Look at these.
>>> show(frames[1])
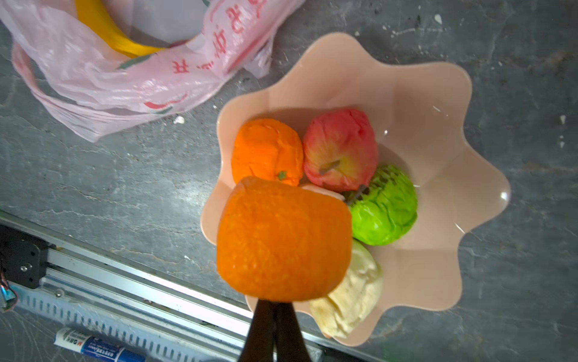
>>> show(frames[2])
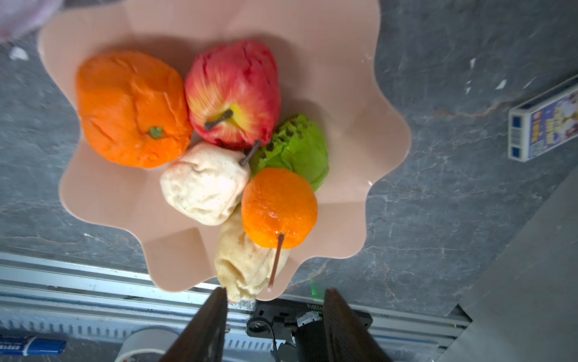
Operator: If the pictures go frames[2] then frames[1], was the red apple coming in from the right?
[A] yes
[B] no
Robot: [B] no
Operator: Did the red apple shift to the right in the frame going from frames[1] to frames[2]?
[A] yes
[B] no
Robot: [B] no
